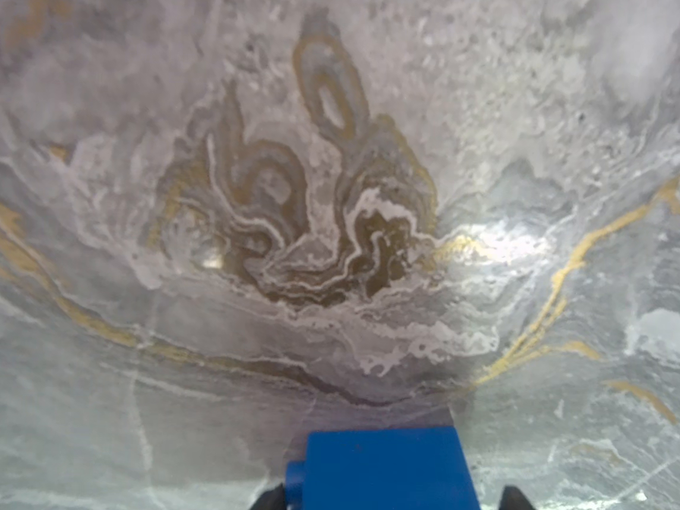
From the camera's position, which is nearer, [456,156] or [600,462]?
[456,156]

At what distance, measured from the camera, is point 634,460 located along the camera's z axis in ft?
0.35

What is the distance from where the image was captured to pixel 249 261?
8.4 centimetres

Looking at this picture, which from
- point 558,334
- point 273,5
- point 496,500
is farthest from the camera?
point 496,500

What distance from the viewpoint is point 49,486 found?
4.20 inches

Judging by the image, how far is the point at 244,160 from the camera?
0.251 feet

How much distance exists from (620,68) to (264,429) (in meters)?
0.10

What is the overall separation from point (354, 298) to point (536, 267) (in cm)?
4.1

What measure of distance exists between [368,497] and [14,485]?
0.09m

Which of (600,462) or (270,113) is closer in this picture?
(270,113)

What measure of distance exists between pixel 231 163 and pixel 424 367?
0.195 feet

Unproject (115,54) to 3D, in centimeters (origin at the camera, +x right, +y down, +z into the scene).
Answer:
(-3.5, -2.9, 7.1)

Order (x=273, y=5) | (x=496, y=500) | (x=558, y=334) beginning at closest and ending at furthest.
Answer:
(x=273, y=5) < (x=558, y=334) < (x=496, y=500)

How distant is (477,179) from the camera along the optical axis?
0.253ft

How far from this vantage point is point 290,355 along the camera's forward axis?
0.09 meters

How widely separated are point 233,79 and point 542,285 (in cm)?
7.3

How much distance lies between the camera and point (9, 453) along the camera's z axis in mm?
102

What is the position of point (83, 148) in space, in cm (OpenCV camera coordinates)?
(-4.3, -1.7, 7.6)

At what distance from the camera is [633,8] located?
2.59 inches

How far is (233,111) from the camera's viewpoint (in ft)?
0.24

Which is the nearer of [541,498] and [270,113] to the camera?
[270,113]

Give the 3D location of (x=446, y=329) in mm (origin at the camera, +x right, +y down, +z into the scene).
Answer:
(25, 16, 90)

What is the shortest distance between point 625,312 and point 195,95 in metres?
0.10
